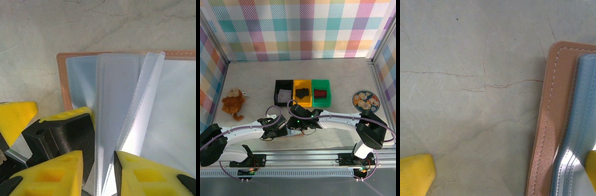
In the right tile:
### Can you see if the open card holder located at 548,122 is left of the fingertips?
No.

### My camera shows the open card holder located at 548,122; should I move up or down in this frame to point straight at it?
Up.

